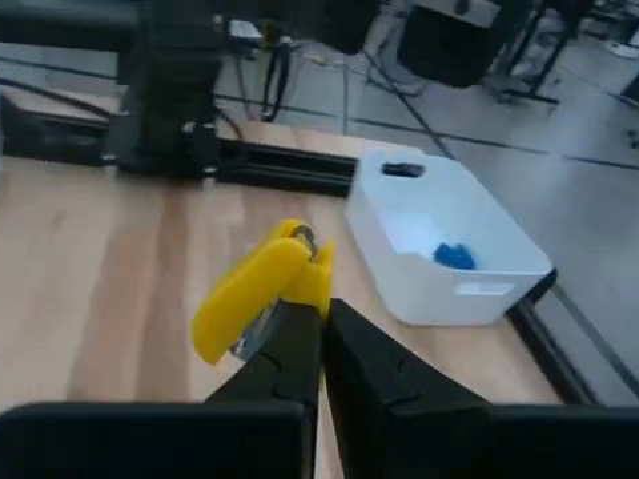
(1) How far is the stapler @ (241, 304) located from pixel (555, 69)?
[1] 247 centimetres [2] 634 centimetres [3] 395 centimetres [4] 1017 centimetres
Solution: [2]
(2) How far is pixel (602, 204) from me, looking through this camera?
[1] 207 centimetres [2] 309 centimetres [3] 463 centimetres
Solution: [2]
(3) I need to know: is the stapler @ (241, 304) nearer the camera than pixel (555, 69) is?
[1] No [2] Yes
Solution: [2]
